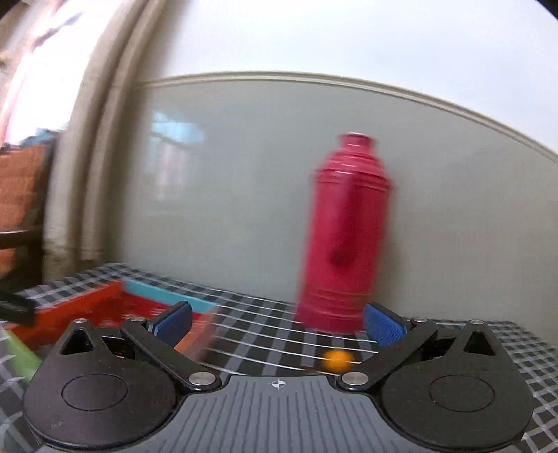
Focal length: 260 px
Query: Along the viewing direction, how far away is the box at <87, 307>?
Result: I'd say 0.276 m.
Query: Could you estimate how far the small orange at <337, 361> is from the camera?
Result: Estimated at 0.305 m.
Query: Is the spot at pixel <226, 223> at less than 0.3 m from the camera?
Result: No
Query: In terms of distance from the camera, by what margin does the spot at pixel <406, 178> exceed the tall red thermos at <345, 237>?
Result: Roughly 0.144 m.
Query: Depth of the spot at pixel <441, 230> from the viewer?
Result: About 0.533 m from the camera.
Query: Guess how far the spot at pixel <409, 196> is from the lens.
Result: It's 0.541 m away.
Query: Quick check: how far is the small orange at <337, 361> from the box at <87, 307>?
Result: It comes to 0.341 m.
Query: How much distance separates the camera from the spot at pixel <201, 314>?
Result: It's roughly 0.350 m from the lens.
